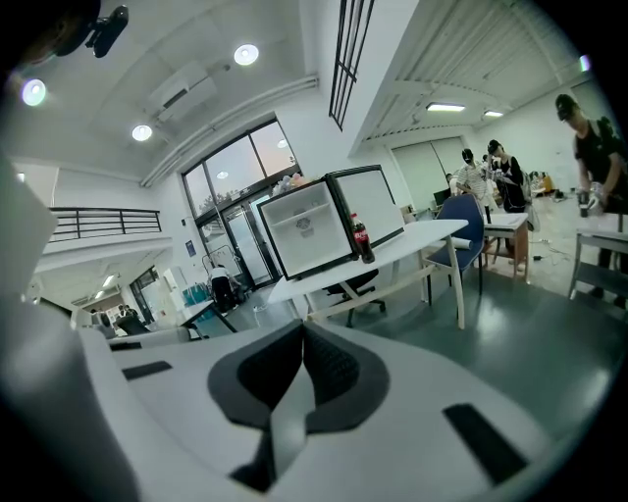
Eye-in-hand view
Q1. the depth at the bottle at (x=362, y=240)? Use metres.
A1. The camera is 0.671 m from the bottle at (x=362, y=240).

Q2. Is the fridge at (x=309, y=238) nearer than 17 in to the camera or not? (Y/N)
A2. N

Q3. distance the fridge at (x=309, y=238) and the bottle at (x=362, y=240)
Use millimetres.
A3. I get 431 mm.

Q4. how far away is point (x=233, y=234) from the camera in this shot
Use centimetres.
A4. The depth is 395.1 cm.

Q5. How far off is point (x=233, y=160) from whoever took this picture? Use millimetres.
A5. About 3715 mm from the camera.

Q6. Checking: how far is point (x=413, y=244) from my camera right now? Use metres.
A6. Point (x=413, y=244) sits about 0.661 m away.

